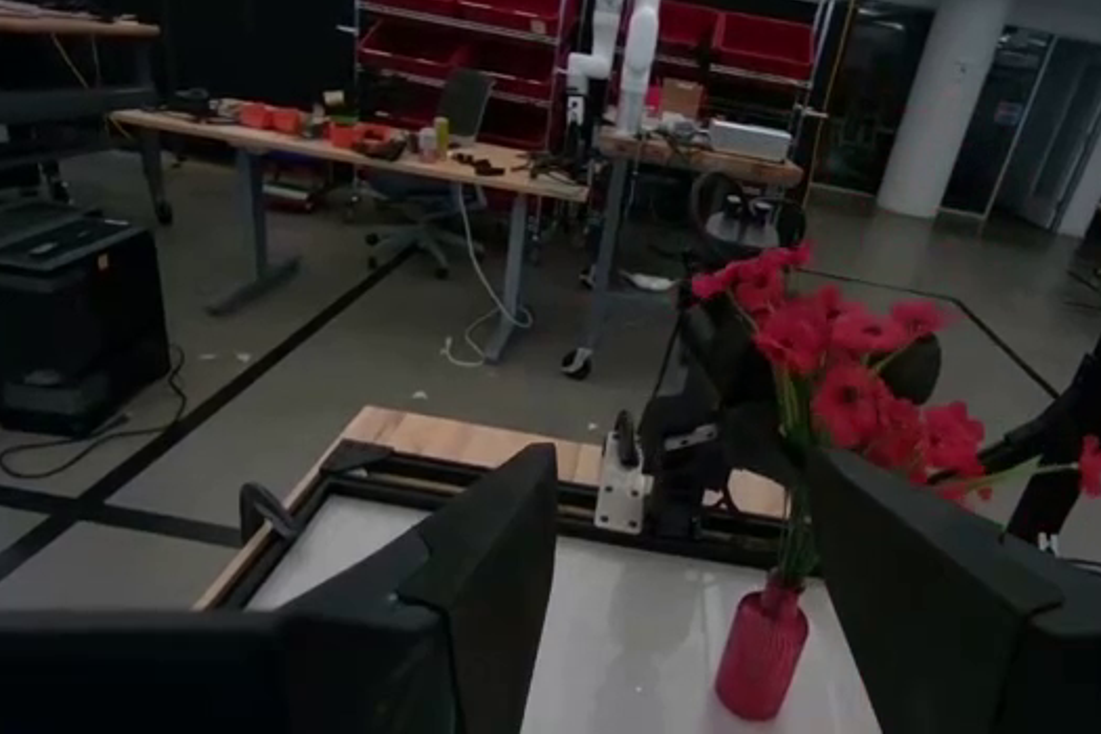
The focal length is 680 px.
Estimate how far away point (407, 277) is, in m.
3.64
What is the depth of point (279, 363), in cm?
264.4
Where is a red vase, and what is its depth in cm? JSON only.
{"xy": [766, 638], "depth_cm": 52.8}
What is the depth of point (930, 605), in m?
0.07
